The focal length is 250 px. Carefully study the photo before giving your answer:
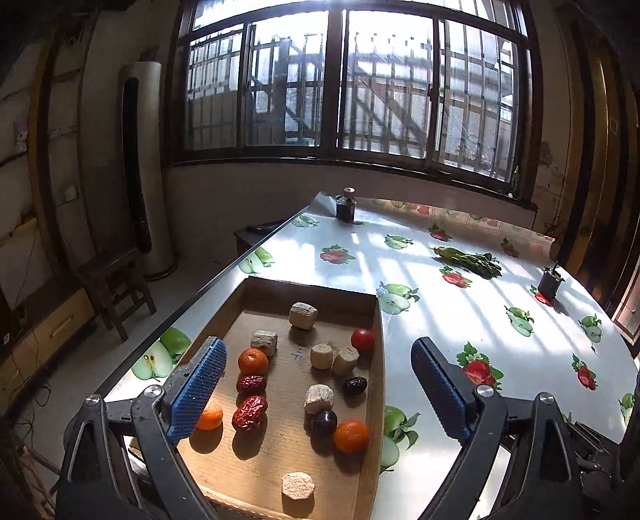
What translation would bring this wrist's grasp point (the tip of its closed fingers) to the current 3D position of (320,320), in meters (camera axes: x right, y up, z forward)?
(0.002, -0.037, 0.210)

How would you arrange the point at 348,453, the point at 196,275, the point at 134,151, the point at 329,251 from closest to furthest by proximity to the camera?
1. the point at 348,453
2. the point at 329,251
3. the point at 134,151
4. the point at 196,275

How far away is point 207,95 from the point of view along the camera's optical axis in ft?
4.49

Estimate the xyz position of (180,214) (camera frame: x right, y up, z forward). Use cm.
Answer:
(-111.9, 44.2, 172.2)

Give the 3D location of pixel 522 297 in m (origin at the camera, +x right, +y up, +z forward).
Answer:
(0.454, -0.061, 0.409)

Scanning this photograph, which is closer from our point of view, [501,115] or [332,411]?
[332,411]

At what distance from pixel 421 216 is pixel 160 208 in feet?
5.83

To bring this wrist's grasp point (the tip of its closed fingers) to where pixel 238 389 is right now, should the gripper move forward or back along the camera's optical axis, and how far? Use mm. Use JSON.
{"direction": "forward", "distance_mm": 90}

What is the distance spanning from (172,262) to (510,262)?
2.17m

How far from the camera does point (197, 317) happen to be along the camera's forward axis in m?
0.30

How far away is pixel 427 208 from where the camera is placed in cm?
71.6

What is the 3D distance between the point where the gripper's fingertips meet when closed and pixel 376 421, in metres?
0.13

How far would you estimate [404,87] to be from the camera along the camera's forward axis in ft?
3.59

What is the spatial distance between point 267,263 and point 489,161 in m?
1.47

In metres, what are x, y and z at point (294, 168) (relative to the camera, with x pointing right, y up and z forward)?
(-0.147, 0.598, 1.363)

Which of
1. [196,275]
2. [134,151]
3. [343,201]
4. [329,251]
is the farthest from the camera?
[196,275]

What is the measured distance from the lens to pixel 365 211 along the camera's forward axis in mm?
773

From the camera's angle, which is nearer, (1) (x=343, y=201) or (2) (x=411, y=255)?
(2) (x=411, y=255)

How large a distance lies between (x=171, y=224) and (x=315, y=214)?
1.65 meters

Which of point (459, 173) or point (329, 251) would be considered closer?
point (329, 251)

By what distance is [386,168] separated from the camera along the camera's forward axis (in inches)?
49.22

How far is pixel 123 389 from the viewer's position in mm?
184

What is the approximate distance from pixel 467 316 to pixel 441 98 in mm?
1358

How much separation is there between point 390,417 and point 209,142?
2.00 metres

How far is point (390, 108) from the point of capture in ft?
3.91

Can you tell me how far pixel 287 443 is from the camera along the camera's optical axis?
185 mm

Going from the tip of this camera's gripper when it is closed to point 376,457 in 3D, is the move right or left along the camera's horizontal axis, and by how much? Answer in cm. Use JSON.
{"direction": "right", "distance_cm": 4.6}
